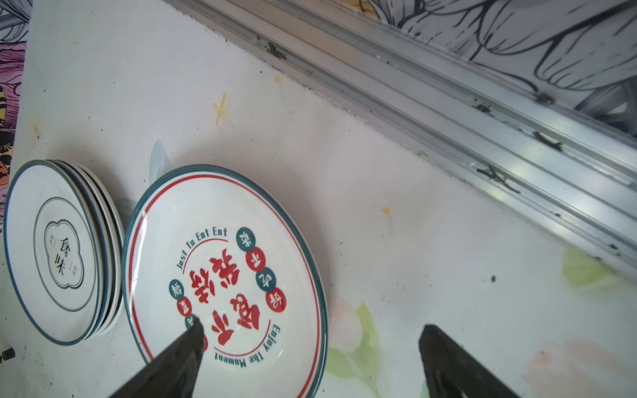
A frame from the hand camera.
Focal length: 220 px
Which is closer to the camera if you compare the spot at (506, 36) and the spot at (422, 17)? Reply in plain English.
The spot at (506, 36) is closer.
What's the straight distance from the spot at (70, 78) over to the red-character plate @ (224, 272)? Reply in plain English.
Close to 285 mm.
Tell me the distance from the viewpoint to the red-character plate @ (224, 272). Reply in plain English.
It's 186 mm away.
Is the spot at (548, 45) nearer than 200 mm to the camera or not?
yes
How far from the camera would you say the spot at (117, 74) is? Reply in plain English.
I'd estimate 225 mm.
